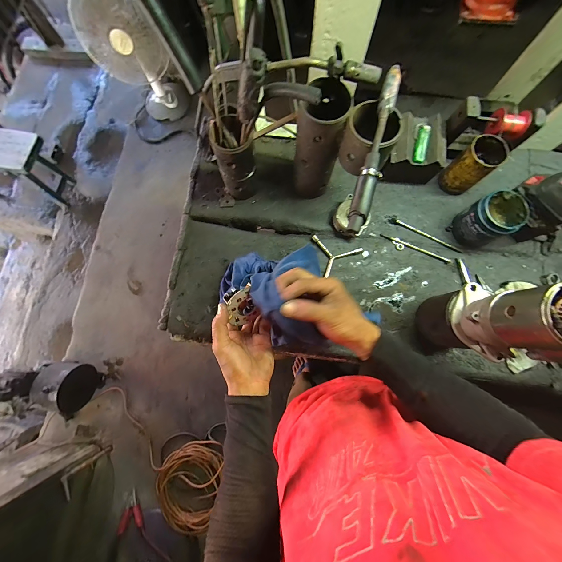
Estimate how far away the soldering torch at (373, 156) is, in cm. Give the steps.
Edge pixels: (398, 64), (353, 235)
Real size ≈ 26.6 cm
Size in pixels = √((398 - 353)² + (235 - 64)²) = 177 px
Focal length ≈ 250 px
Distance from the camera = focal length · real size / size in pixels = 250 · 26.6 / 177 = 37.6 cm
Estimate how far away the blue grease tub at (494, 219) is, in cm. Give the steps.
Edge pixels: (453, 238), (527, 202)
Real size ≈ 18.2 cm
Size in pixels = √((527 - 453)² + (238 - 202)²) = 82 px
Distance from the camera = focal length · real size / size in pixels = 250 · 18.2 / 82 = 55.5 cm
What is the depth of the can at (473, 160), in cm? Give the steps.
Edge pixels: (500, 137), (445, 193)
Real size ≈ 17.7 cm
Size in pixels = √((500 - 445)² + (193 - 137)²) = 78 px
Distance from the camera = focal length · real size / size in pixels = 250 · 17.7 / 78 = 56.7 cm
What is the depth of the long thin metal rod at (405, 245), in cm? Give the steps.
Edge pixels: (379, 235), (451, 264)
Real size ≈ 18.0 cm
Size in pixels = √((451 - 379)² + (264 - 235)²) = 78 px
Distance from the camera = focal length · real size / size in pixels = 250 · 18.0 / 78 = 57.7 cm
